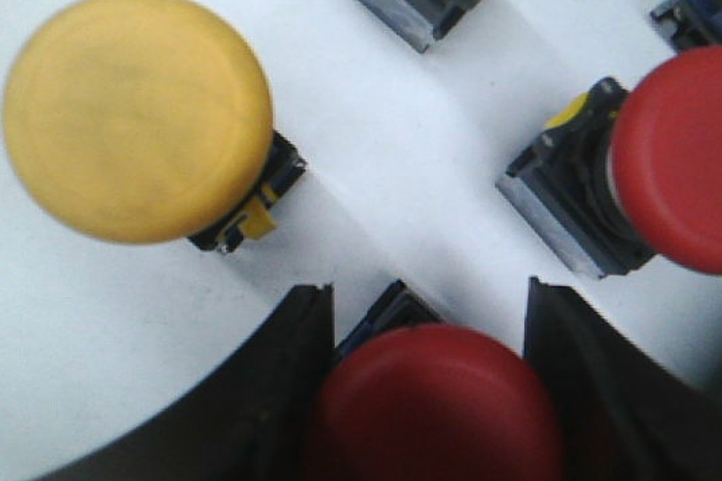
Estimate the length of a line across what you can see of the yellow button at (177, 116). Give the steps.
Actual size ≈ 3.7 cm
Edges: (24, 184), (267, 78)
Size in the image = √((267 - 24)² + (184 - 78)²) = 265 px
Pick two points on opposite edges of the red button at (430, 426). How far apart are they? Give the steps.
Actual size ≈ 3.8 cm
Edges: (309, 426), (558, 426)
Size in the image = 558 - 309 = 249 px
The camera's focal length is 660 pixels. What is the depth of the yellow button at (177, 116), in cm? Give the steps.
Distance = focal length × actual size / size in the image = 660 × 3.7 / 265 = 9.2 cm
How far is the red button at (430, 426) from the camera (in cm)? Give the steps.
Distance = focal length × actual size / size in the image = 660 × 3.8 / 249 = 10.1 cm
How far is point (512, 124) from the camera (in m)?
0.183
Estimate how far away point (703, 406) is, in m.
0.082
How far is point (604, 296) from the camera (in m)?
0.182
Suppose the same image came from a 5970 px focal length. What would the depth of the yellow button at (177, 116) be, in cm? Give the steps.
Distance = focal length × actual size / size in the image = 5970 × 3.7 / 265 = 83.4 cm
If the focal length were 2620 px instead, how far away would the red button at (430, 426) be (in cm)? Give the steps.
Distance = focal length × actual size / size in the image = 2620 × 3.8 / 249 = 40.0 cm
